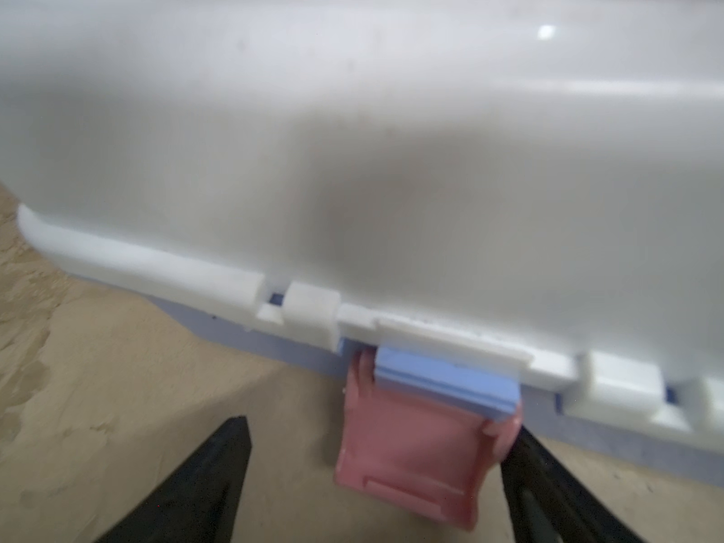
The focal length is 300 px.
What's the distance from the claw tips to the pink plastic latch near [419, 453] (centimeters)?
1.6 centimeters
